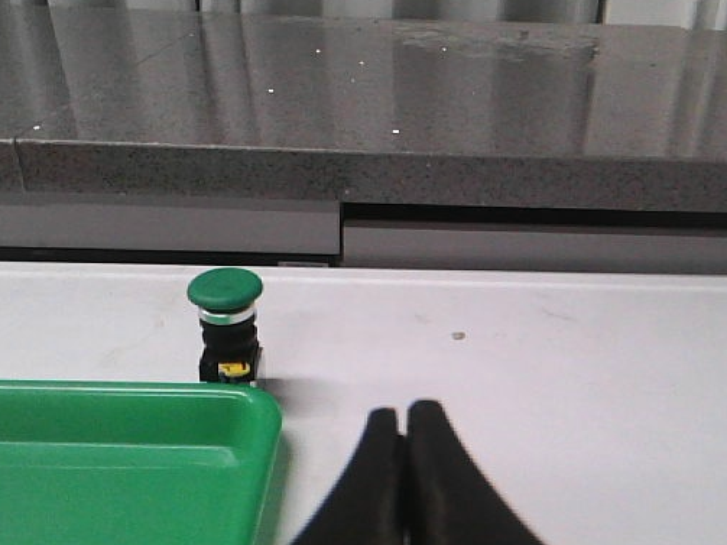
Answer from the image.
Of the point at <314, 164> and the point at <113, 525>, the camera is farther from the point at <314, 164>.
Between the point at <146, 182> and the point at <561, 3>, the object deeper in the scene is the point at <561, 3>.
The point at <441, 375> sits 43.7 cm from the camera.
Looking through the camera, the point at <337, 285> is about 53.5 cm away.
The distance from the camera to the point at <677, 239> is 54.6 cm.
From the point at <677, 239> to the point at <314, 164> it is 28.6 cm.
